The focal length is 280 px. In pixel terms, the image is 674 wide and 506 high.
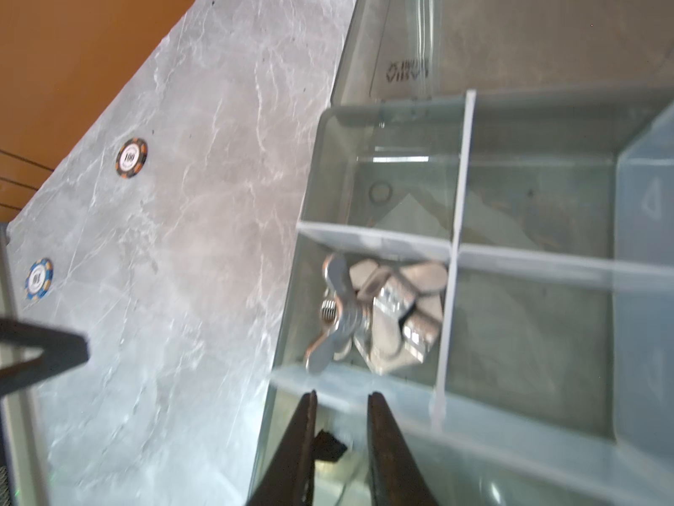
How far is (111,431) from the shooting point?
0.23 m

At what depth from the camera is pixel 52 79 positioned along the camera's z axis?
1.075 ft

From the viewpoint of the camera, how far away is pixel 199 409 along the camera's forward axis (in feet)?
0.68

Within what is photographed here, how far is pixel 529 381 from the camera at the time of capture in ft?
0.46

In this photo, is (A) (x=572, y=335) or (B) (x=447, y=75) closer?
(A) (x=572, y=335)

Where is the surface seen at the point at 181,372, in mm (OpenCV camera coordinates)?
(-116, 84, 217)

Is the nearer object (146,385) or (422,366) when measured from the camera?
(422,366)

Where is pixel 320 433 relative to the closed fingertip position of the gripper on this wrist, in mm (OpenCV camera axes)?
(-10, 50, 71)

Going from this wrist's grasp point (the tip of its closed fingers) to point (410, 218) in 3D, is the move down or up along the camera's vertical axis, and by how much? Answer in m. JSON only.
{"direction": "up", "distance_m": 0.068}

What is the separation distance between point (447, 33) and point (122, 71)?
15.60 inches

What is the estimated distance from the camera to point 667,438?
0.09 metres

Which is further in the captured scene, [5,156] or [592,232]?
[5,156]

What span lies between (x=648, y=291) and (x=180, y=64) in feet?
1.26

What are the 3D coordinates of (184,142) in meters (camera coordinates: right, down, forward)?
(-0.141, -0.096, 0.262)

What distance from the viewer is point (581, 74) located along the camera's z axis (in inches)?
6.04

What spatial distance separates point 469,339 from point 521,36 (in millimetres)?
174

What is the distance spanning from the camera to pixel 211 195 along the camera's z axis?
23.8cm

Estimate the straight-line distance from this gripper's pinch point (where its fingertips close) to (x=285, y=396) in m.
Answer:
0.06

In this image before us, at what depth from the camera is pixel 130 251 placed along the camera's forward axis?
10.32 inches

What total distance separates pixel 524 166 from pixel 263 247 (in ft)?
0.57

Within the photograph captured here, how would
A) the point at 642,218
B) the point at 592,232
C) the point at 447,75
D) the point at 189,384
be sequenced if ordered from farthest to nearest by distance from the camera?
1. the point at 189,384
2. the point at 447,75
3. the point at 592,232
4. the point at 642,218

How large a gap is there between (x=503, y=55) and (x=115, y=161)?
0.36m

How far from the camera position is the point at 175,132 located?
0.27 meters

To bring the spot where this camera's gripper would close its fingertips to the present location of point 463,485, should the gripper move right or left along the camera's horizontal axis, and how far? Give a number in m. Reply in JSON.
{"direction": "right", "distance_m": 0.062}

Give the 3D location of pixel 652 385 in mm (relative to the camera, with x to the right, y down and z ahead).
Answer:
(115, 45, 103)

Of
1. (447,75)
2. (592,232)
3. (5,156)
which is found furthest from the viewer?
(5,156)

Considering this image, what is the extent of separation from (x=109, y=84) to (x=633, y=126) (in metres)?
0.51
